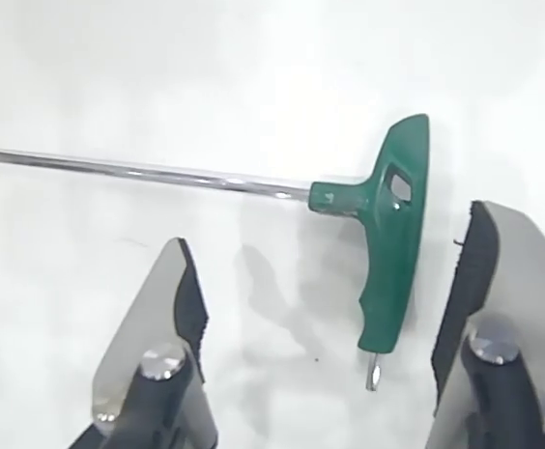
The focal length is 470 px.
the spot at (411, 343) or the spot at (39, 189) farther away: the spot at (39, 189)
sensor-to-spot at (444, 100) distance: 14.8 cm
estimated depth of the spot at (243, 324): 17.2 cm
depth to the spot at (18, 388): 19.8 cm
